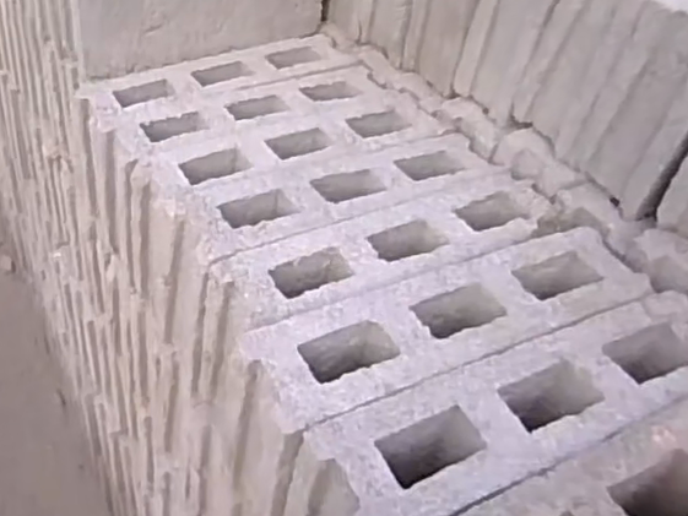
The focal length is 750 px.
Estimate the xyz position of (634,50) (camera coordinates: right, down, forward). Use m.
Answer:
(0.275, -0.203, 0.782)

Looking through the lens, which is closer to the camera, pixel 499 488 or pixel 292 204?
pixel 499 488

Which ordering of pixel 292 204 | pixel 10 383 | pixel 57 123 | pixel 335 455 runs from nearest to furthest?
1. pixel 335 455
2. pixel 292 204
3. pixel 57 123
4. pixel 10 383

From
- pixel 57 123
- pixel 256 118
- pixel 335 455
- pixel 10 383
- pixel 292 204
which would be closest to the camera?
pixel 335 455

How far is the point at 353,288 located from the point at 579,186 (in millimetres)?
316

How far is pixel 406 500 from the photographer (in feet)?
1.832

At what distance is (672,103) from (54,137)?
2.896 ft

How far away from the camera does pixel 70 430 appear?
1.735m

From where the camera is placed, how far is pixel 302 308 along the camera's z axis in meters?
0.679

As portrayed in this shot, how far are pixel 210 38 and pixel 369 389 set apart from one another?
613 mm

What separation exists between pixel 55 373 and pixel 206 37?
1.123 metres

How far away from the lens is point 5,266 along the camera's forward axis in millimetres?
2064

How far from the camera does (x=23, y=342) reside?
1.880 m

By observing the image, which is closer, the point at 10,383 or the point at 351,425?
the point at 351,425

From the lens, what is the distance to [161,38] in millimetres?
983

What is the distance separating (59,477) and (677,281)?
139.1cm

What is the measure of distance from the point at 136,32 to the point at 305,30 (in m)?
0.280

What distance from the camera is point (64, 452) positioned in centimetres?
170.5

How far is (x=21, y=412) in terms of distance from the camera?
5.786 feet

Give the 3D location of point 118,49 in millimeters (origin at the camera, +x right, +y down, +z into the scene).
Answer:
(-299, -278, 949)

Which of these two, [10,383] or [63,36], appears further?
[10,383]

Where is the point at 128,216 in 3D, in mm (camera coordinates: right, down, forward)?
(-259, -49, 875)

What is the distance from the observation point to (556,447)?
61.4 cm
